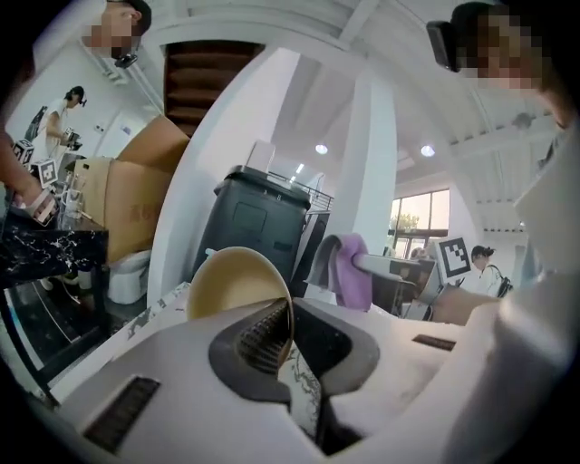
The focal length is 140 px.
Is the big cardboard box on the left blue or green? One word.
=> Brown
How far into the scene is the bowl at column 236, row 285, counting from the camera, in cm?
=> 12.1
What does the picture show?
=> A wide-angle view of a gripper holding a yellowish cup or bowl in a bright room with people, a dark bin and a cardboard box.
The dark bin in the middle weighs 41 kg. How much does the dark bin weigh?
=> The dark bin weighs 41 kg.
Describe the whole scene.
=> A gripper holds a yellowish, round-rimmed cup or bowl in a white-walled room with a high, beamed ceiling. Behind it are a dark bin, an open cardboard box and a purple cloth-like item. Several people are around the room, some wearing caps, and black-and-white square markers are visible.
